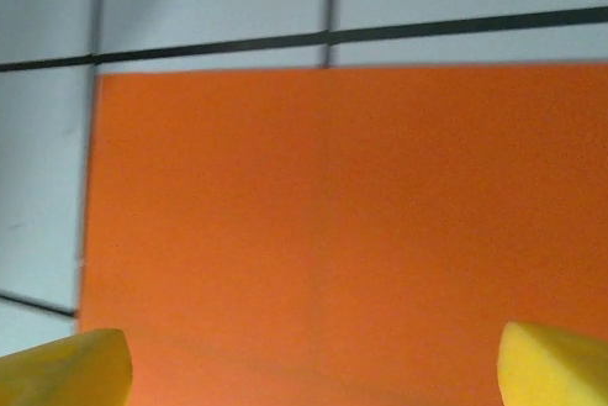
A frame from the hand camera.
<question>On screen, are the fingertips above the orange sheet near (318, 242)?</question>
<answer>No.</answer>
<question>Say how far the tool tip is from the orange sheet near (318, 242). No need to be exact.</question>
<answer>I'd put it at 5 centimetres.</answer>
